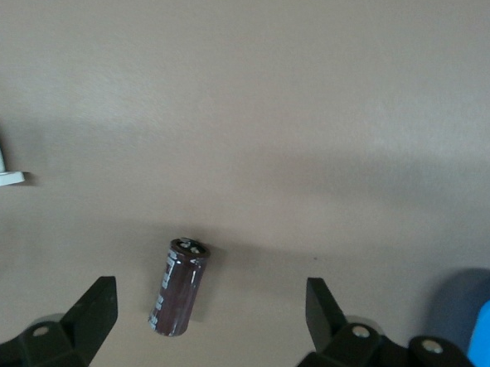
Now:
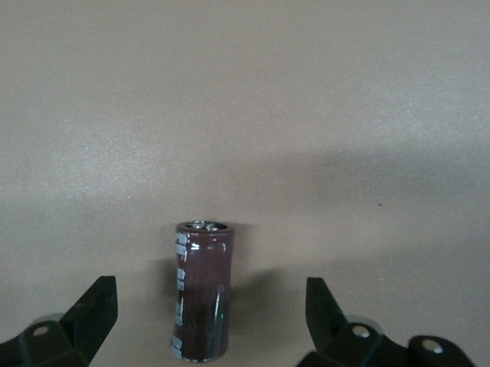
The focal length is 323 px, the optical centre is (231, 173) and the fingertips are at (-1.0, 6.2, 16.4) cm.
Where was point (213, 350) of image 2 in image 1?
[176, 330]
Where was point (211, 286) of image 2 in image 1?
[184, 290]
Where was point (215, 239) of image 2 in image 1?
[195, 261]
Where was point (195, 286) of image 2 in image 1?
[173, 289]
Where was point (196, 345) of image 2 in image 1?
[167, 325]
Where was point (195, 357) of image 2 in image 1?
[164, 332]
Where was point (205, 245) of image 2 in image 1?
[186, 264]
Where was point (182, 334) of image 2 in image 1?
[159, 315]
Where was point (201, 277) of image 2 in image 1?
[179, 284]
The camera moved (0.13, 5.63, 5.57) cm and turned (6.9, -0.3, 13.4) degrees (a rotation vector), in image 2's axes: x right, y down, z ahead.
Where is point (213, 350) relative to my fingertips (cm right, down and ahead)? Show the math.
Same point in image 1: (176, 330)
Lens distortion: small
Without the rotation = (176, 330) rotated by (-6.9, 0.3, -13.4) degrees = (219, 390)
Disparity in y = 390 - 350 = 40 px
Pixels from centre = 390 - 173 = 217 px
Depth = (focal length · move down - pixels from centre · move ahead) / disparity = (323 · 5.63 - 217 · 5.57) / 40 = (1818.49 - 1208.69) / 40 = 609.8 / 40 = 15.2 cm
Right of the camera = (x - centre x) · depth / focal length = (213 - 231) · 15.2 / 323 = -0.8 cm
Down from the camera = (y - centre y) · depth / focal length = (350 - 173) · 15.2 / 323 = 8.3 cm
Offset = (right, down, depth) - fingertips = (-0.8, 8.3, 15.2) - (-1.0, 6.2, 16.4) = (0.2, 2.1, -1.2) cm
Would closing now pinch that exact spot? no
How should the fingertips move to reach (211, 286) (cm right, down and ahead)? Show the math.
Same point in image 1: (184, 290)
Lens distortion: small
Without the rotation = (184, 290) rotated by (-6.9, 0.3, -13.4) degrees = (218, 344)
Disparity in y = 344 - 286 = 58 px
Pixels from centre = 344 - 173 = 171 px
Depth = (focal length · move down - pixels from centre · move ahead) / disparity = (323 · 5.63 - 171 · 5.57) / 58 = (1818.49 - 952.47) / 58 = 866.02 / 58 = 14.9 cm
Right of the camera = (x - centre x) · depth / focal length = (211 - 231) · 14.9 / 323 = -0.9 cm
Down from the camera = (y - centre y) · depth / focal length = (286 - 173) · 14.9 / 323 = 5.2 cm
Offset = (right, down, depth) - fingertips = (-0.9, 5.2, 14.9) - (-1.0, 6.2, 16.4) = (0.1, -1.0, -1.5) cm
Would closing now pinch that exact spot? maybe
